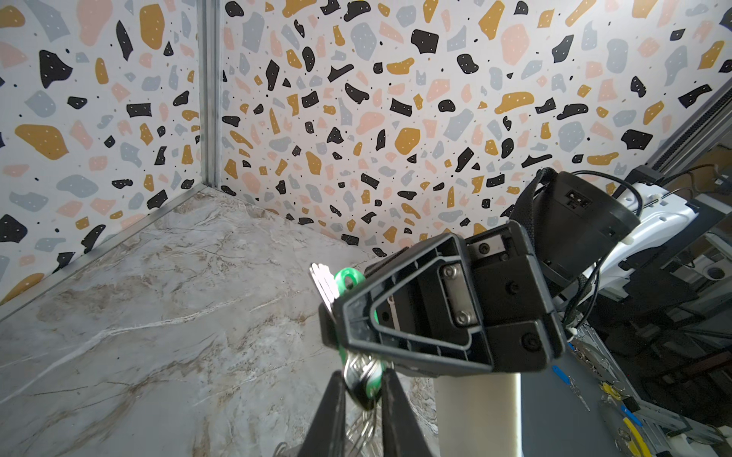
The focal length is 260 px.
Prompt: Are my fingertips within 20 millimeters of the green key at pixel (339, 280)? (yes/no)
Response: no

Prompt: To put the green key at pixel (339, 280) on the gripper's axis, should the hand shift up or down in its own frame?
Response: up

